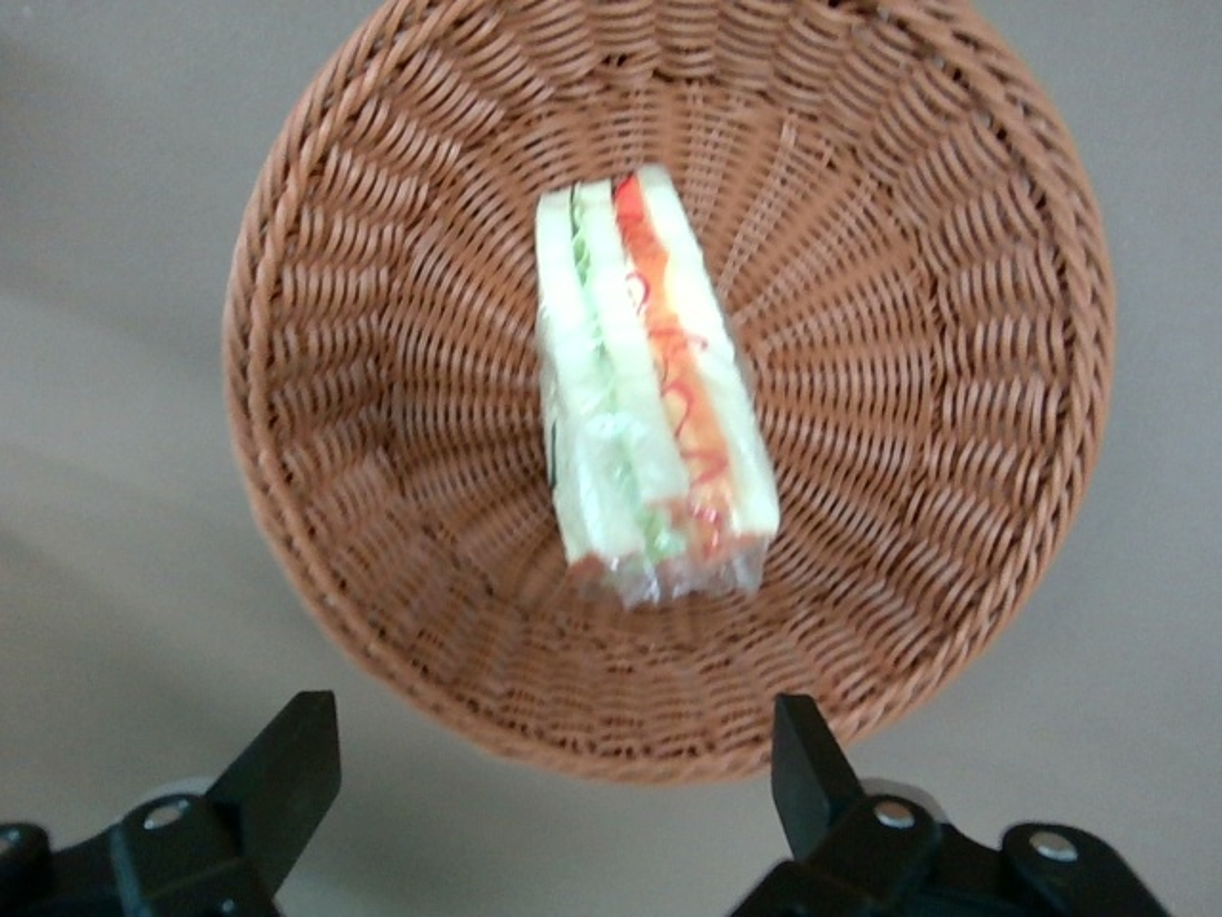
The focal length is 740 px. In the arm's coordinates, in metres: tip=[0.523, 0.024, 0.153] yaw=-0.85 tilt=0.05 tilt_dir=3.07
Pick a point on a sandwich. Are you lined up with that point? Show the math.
Sandwich: pixel (650, 392)
Where the gripper would land: (598, 520)
Gap right in the picture ≈ 0.019 m
Gap up in the picture ≈ 0.064 m
Picture right, in the arm's axes = (cos(yaw), sin(yaw)) = (cos(-0.85), sin(-0.85)) = (0.660, -0.751)
Picture up, in the arm's axes = (-sin(yaw), cos(yaw)) = (0.751, 0.660)
Move = gap right · picture right + gap up · picture up = 0.019 · (0.660, -0.751) + 0.064 · (0.751, 0.660) = (0.061, 0.028) m
Goal = tip + move = (0.523, 0.024) + (0.061, 0.028) = (0.584, 0.052) m
Length of the move = √(0.061² + 0.028²) = 0.067 m
Lined up (within 0.02 m)? 0.067 ≥ 0.02, so no
